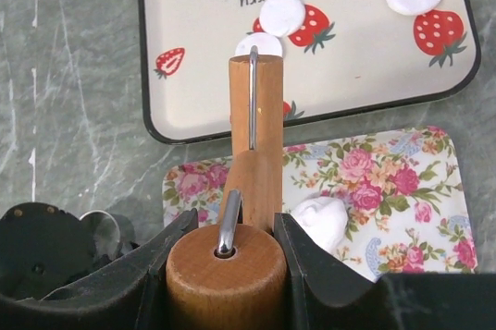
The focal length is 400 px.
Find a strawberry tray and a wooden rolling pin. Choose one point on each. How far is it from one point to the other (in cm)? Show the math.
Strawberry tray: pixel (371, 70), depth ≈ 41.6 cm
Wooden rolling pin: pixel (253, 136), depth ≈ 17.2 cm
Offset in the image plane ≈ 15.2 cm
Depth offset = 41.6 - 17.2 = 24.4 cm
Total distance = √(offset in the image plane² + depth offset²) = √(15.2² + 24.4²) = 28.7 cm
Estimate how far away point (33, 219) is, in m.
0.233
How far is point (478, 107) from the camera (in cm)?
38.6
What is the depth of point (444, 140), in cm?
38.4
